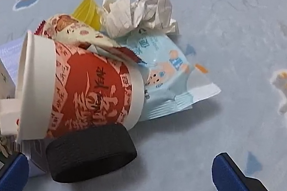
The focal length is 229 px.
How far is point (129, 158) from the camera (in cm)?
15.4
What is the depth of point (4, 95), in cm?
15.3
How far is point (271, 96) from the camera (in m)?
0.179
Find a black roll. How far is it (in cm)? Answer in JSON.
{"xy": [91, 154], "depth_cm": 12.5}
